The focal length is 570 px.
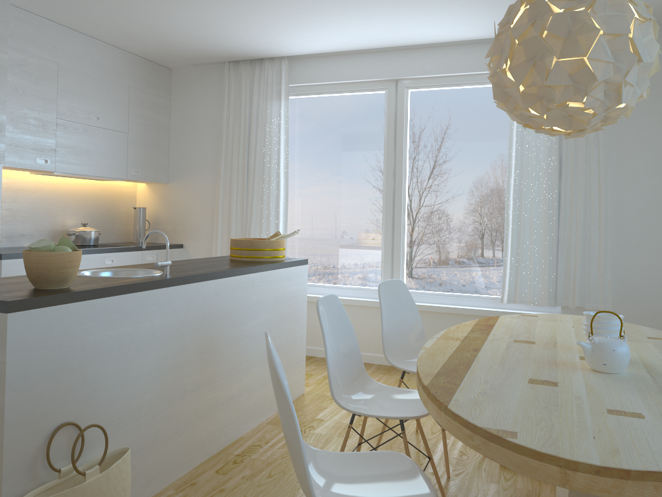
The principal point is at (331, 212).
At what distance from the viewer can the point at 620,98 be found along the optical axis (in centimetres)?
207

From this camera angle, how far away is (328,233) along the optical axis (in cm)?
522

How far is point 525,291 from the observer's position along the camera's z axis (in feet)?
14.4

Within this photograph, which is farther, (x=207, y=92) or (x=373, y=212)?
(x=207, y=92)

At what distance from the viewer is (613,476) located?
1.22 metres

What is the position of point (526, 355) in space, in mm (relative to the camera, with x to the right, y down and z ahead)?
(761, 557, 2227)

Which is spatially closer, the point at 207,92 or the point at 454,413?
the point at 454,413

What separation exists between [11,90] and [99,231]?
145cm

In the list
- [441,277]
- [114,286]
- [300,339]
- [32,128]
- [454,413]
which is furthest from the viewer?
[441,277]

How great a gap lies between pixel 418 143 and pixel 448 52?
2.59ft

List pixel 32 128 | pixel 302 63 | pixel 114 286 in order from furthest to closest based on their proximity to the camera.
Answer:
pixel 302 63, pixel 32 128, pixel 114 286

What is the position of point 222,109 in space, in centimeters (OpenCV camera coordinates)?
(-104, -99, 547)

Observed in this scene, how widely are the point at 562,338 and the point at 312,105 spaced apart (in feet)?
11.0

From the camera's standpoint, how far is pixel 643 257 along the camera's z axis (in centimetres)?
421

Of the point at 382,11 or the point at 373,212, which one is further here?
the point at 373,212

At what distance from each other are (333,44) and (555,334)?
311 cm

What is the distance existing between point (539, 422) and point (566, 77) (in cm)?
121

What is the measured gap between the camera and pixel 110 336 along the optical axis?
2256 mm

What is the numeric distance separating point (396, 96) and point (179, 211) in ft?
7.93

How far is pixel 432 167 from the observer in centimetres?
488

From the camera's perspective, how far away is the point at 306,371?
4.64 m

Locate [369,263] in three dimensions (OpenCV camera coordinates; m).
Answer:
(0.34, 0.45, 5.07)

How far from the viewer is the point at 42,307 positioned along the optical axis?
196 centimetres
